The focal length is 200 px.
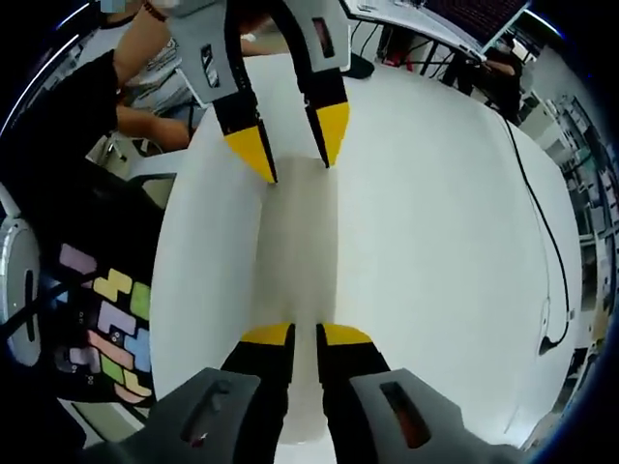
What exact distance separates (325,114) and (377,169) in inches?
4.21

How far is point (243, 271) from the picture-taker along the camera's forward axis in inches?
6.50

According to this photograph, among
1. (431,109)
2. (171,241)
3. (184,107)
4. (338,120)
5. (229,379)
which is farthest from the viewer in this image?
(184,107)

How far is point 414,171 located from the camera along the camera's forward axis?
0.20 metres

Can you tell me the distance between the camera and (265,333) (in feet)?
0.30

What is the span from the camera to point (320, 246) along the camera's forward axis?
0.482ft

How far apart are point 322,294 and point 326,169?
96 millimetres

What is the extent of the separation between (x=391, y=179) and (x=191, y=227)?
0.677 ft

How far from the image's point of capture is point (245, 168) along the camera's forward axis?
0.19m

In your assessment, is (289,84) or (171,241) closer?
(171,241)

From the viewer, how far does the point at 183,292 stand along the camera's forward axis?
0.517 ft

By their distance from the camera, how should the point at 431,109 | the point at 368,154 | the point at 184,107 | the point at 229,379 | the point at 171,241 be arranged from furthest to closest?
the point at 184,107 > the point at 431,109 > the point at 368,154 > the point at 171,241 > the point at 229,379

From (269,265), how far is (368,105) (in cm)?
23.9

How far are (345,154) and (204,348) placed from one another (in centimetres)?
23.5

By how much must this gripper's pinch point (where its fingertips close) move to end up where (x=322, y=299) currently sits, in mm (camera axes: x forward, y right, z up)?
(9, 0, 9)

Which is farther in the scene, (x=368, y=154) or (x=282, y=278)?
(x=368, y=154)

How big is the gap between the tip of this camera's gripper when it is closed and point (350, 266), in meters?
0.06

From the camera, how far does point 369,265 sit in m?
0.17

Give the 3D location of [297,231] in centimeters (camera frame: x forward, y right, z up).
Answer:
(14.7, -0.7, 0.1)

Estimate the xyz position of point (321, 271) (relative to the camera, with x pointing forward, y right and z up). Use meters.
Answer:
(0.142, 0.011, -0.027)

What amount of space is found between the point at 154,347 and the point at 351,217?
0.780 feet

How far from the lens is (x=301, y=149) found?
0.660ft

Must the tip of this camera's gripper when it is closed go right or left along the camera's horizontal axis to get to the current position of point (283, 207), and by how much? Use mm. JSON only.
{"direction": "left", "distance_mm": 28}

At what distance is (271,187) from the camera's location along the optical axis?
0.16m

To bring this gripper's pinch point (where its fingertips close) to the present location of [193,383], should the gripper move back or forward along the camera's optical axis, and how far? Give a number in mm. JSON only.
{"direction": "back", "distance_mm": 81}

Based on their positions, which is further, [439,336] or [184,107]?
[184,107]

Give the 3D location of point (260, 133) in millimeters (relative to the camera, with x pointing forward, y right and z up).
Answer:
(111, -28, 60)
